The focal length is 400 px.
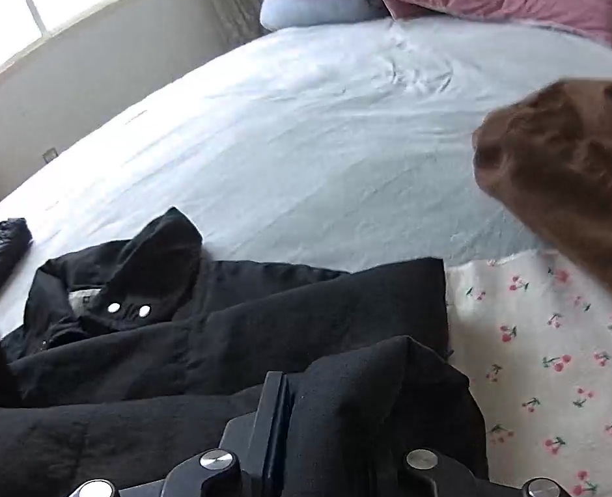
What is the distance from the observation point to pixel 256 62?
1034 mm

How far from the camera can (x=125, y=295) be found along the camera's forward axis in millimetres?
336

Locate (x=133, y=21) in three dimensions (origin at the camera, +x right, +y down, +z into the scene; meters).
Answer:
(-0.974, -1.297, 1.869)

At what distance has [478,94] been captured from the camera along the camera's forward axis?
526 mm

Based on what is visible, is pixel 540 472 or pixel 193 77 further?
pixel 193 77

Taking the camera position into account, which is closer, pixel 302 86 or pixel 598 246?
pixel 598 246

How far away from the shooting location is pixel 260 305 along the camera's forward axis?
0.829 ft

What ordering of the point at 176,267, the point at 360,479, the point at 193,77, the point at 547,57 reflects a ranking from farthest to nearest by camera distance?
the point at 193,77 → the point at 547,57 → the point at 176,267 → the point at 360,479

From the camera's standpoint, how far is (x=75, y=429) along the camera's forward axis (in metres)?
0.166

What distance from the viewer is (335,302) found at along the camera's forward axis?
0.243 meters

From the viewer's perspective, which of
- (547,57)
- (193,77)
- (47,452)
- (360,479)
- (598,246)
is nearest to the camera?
(360,479)

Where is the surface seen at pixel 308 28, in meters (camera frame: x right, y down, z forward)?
(0.004, -0.776, 1.266)

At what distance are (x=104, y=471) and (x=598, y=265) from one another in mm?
309

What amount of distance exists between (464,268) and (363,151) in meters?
0.229

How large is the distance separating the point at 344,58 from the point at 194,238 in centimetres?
63.3

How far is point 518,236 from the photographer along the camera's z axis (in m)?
0.300

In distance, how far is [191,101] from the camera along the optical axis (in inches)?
36.50

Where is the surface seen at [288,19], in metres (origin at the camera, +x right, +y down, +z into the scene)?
(-0.072, -0.846, 1.315)

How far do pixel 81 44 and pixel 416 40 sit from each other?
1.853 m

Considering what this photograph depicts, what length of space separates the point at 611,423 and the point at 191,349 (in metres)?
0.262

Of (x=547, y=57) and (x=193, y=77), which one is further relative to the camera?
(x=193, y=77)

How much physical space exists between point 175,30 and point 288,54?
1.468 metres

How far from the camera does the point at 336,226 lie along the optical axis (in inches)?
14.86
